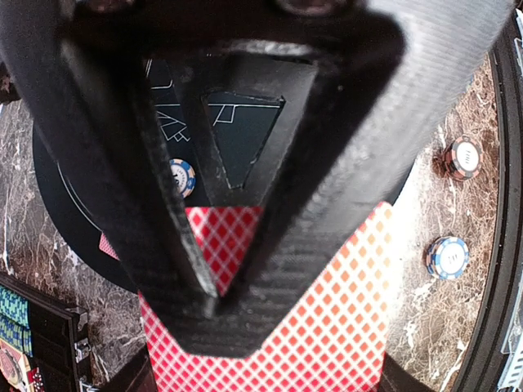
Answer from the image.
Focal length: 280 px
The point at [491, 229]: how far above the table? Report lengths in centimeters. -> 0.0cm
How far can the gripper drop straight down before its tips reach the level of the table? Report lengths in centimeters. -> 15.6cm
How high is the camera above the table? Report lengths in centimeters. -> 25.1cm
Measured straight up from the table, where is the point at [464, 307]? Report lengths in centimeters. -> 0.0cm
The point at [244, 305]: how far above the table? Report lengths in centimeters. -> 20.6cm
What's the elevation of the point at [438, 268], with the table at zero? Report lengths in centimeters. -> 1.6cm
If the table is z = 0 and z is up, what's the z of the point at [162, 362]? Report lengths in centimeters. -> 18.8cm
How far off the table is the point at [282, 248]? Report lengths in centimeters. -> 21.2cm
